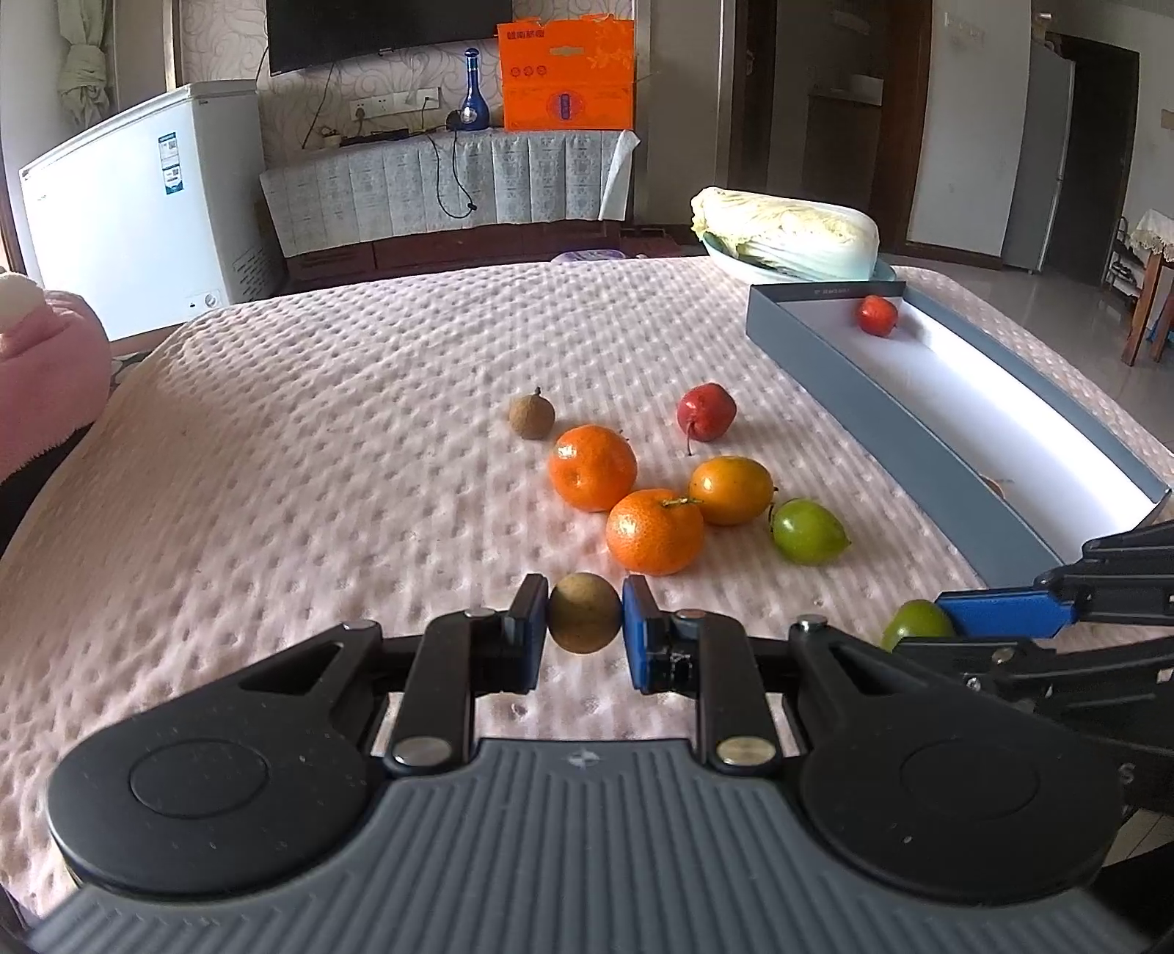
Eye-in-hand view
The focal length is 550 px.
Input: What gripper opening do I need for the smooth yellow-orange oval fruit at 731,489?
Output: Approx. 41 mm.
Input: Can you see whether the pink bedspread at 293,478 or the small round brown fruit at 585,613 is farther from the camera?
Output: The pink bedspread.
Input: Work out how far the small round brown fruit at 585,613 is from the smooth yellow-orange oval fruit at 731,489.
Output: Approx. 121 mm.
